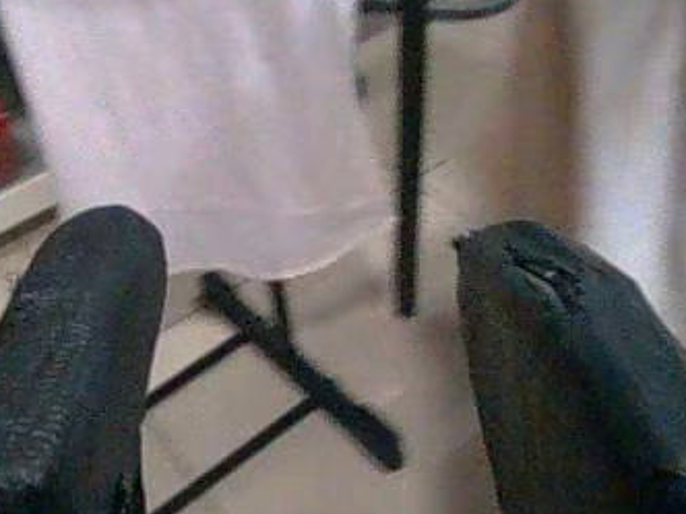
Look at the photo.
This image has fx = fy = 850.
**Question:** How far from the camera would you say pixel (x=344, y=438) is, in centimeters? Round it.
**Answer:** 103 cm

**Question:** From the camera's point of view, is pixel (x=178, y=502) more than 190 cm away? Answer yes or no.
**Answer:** no

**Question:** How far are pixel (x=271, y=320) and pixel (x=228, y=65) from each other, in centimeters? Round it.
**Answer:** 45 cm

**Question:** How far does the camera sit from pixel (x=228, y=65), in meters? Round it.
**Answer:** 0.73 m

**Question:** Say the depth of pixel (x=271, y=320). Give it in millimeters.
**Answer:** 1094 mm

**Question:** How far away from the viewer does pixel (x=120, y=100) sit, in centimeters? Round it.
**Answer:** 76 cm

